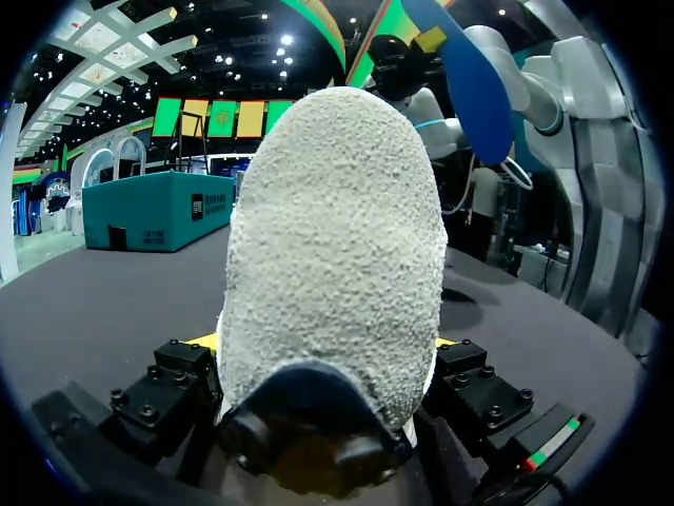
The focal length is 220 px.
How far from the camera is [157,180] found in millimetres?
280

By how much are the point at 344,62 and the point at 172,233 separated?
6.283 m

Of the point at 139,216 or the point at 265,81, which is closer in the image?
the point at 139,216

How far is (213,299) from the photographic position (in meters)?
0.194

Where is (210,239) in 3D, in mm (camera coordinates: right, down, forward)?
(-253, -26, 425)

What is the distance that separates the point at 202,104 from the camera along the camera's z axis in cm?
420.9

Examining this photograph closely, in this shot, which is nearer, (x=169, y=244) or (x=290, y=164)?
(x=290, y=164)

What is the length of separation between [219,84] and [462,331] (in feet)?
21.535

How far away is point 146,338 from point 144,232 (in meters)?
0.283

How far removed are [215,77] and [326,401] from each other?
6.407 meters

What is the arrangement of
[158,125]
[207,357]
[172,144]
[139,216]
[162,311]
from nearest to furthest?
[207,357] → [162,311] → [139,216] → [172,144] → [158,125]

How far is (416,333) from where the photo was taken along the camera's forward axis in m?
0.052

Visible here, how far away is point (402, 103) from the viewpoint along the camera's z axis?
1.091 ft

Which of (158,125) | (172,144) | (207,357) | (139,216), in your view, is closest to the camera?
(207,357)

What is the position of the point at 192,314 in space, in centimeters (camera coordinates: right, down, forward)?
(-12.0, 5.4, 16.3)

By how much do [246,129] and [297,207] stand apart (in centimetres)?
612.0

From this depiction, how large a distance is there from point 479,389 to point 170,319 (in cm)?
20.8

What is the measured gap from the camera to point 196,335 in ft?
0.453

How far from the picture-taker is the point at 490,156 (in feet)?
0.675

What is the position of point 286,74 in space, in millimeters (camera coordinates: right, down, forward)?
(-1125, -4698, 4434)

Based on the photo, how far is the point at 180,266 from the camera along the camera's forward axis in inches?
10.52

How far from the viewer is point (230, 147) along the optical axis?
474.4 cm

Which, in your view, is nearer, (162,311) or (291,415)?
(291,415)
